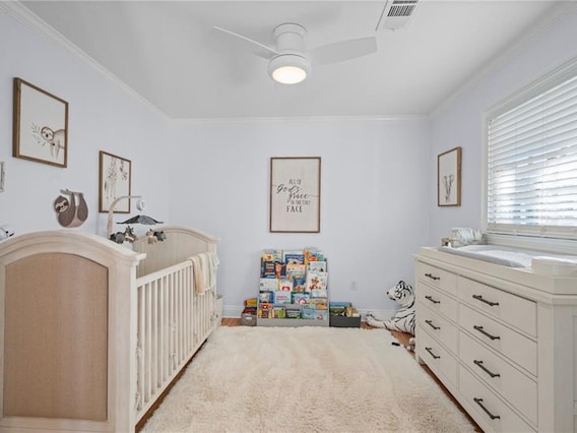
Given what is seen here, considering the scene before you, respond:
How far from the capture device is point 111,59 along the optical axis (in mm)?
2193

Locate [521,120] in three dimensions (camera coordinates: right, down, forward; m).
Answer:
(1.62, -0.67, 2.03)

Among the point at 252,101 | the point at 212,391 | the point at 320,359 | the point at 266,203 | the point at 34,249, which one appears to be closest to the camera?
the point at 34,249

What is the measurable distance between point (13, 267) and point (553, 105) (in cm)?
308

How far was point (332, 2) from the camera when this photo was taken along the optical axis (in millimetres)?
1607

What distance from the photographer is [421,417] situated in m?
1.71

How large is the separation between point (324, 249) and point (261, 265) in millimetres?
776

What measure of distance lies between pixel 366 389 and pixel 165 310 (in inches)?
56.9

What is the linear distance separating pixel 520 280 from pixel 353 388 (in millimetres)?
1279

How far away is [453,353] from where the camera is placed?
70.8 inches

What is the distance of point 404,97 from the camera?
2875 mm

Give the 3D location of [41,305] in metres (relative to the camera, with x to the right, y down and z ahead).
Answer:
(-1.17, 0.42, 1.35)

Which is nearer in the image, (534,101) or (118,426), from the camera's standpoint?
(118,426)

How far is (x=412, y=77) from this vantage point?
2.48m

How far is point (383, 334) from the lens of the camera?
2.93 meters

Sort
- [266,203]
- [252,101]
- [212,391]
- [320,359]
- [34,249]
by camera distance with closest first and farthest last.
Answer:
[34,249] → [212,391] → [320,359] → [252,101] → [266,203]

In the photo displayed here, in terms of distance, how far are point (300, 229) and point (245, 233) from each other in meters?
0.67

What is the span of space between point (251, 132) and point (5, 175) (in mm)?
2359

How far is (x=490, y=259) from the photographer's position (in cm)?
149

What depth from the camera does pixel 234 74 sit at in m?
2.40

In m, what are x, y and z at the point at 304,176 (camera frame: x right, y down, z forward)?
(0.19, -0.48, 3.48)

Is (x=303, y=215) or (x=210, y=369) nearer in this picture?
(x=210, y=369)

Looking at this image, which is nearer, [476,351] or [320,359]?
[476,351]
